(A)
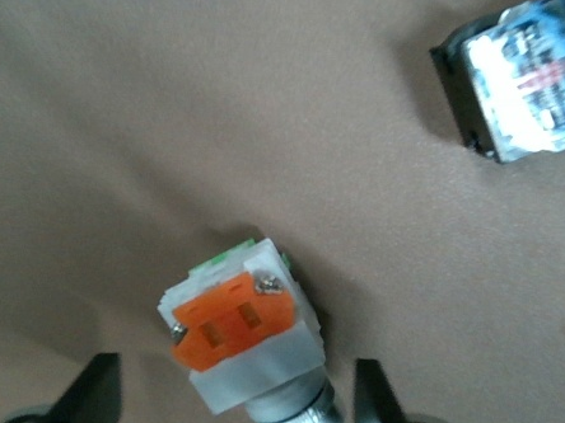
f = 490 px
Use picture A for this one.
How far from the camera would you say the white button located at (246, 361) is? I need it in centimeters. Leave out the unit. 13.0
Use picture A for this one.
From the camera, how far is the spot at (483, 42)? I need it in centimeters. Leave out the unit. 11.9
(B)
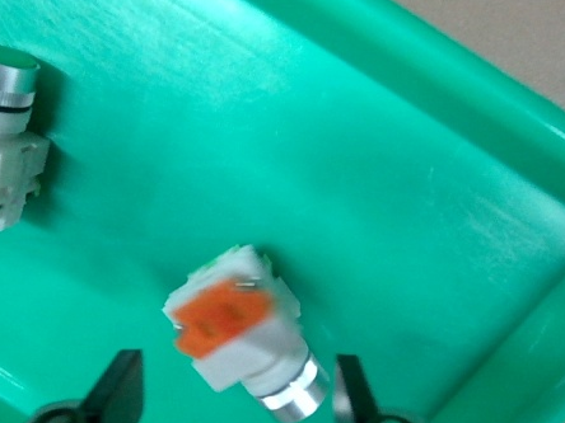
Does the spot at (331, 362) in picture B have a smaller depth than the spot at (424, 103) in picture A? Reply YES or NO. NO
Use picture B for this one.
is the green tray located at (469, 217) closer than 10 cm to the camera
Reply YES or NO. NO
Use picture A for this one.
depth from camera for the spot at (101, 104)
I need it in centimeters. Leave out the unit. 14.1
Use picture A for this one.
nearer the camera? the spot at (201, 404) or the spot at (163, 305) spot at (163, 305)
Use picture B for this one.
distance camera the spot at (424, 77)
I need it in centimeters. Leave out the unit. 15.1
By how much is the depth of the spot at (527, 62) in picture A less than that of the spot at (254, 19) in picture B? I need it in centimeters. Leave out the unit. 4.6
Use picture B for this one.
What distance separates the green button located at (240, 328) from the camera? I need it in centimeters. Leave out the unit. 16.8
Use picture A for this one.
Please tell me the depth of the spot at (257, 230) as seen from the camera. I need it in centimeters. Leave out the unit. 15.2
